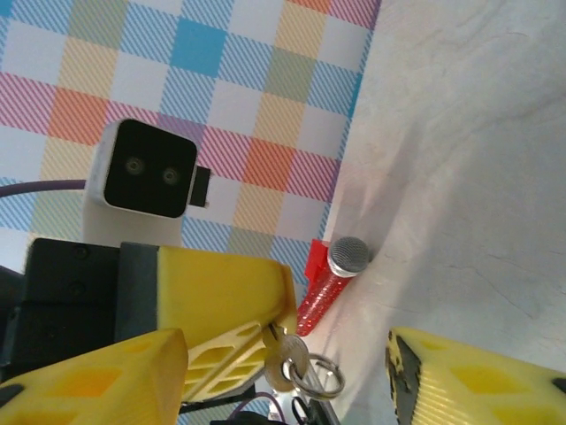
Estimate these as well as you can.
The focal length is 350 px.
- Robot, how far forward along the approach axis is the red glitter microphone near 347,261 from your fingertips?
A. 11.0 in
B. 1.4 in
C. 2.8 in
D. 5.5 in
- A. 11.0 in
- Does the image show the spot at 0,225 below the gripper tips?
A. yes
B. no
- B. no
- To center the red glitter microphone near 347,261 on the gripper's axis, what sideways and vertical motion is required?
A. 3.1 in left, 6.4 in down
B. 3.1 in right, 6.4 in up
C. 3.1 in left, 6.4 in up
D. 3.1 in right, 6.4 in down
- D. 3.1 in right, 6.4 in down
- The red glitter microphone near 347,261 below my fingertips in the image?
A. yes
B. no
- B. no
